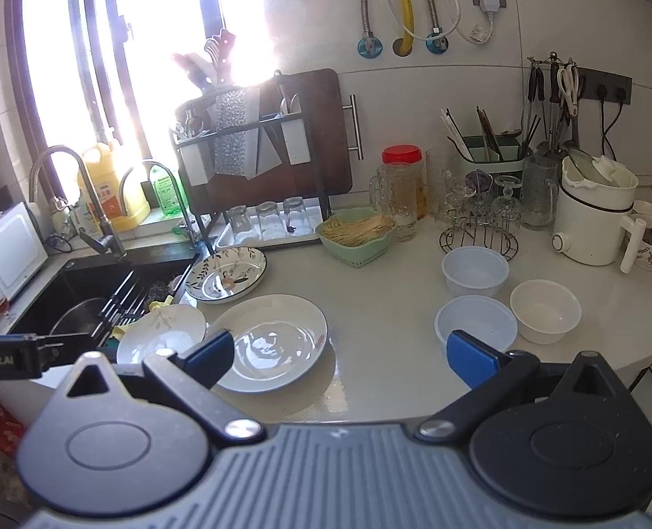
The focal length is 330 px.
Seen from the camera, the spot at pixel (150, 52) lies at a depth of 73.3 cm.
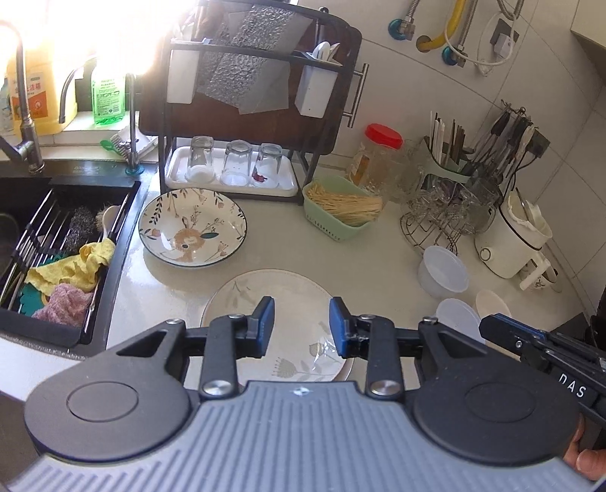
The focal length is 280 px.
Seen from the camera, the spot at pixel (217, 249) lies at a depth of 44.6 cm.
